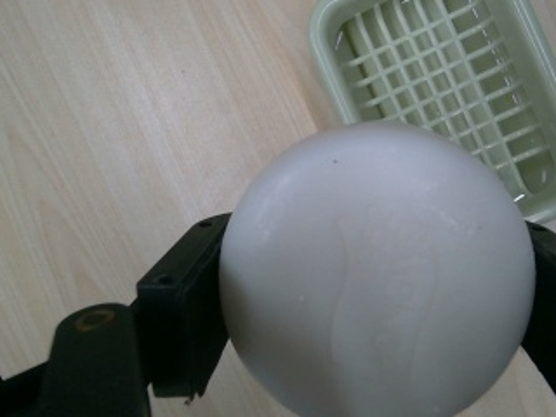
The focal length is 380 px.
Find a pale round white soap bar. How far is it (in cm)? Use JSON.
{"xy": [377, 268], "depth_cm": 6.7}
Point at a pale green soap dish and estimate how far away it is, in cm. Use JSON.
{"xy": [435, 65], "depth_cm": 16.7}
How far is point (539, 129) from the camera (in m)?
0.162
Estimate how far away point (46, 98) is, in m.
0.199
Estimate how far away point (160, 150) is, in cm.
19.6
